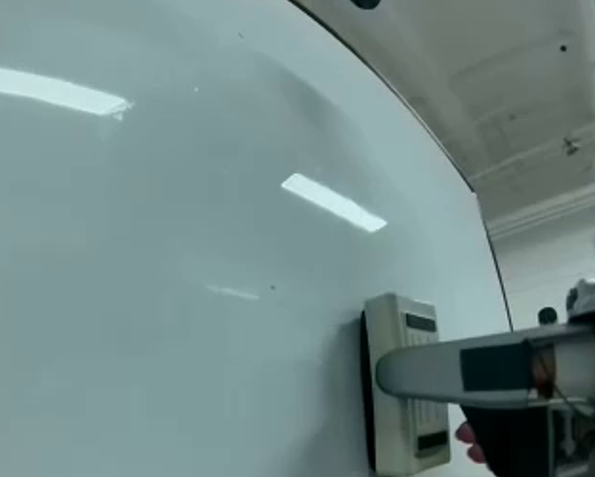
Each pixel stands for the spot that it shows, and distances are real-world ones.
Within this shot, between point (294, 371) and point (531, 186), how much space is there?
3977 mm

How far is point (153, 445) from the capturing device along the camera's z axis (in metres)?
0.092

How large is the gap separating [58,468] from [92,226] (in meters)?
0.107

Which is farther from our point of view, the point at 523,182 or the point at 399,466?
the point at 523,182

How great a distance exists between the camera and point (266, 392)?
141 mm

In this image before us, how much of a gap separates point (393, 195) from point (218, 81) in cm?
23.7

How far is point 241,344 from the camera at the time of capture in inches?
5.73

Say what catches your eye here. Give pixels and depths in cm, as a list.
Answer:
- whiteboard [58, 317]: 9.5 cm
- eraser [397, 435]: 14.0 cm

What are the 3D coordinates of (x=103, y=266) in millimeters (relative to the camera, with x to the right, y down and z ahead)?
(-89, 8, 119)

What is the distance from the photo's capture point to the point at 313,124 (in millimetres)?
303

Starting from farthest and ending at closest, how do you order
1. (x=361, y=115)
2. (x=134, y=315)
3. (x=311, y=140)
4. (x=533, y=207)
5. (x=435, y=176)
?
1. (x=533, y=207)
2. (x=435, y=176)
3. (x=361, y=115)
4. (x=311, y=140)
5. (x=134, y=315)

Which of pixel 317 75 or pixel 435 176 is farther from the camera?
pixel 435 176

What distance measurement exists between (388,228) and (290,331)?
0.192 meters

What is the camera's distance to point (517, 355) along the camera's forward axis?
101mm

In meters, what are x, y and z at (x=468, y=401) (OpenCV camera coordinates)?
(0.082, 0.071, 0.108)

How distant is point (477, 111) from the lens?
2848mm

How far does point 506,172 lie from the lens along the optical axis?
10.038ft

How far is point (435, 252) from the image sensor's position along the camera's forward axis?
15.58 inches
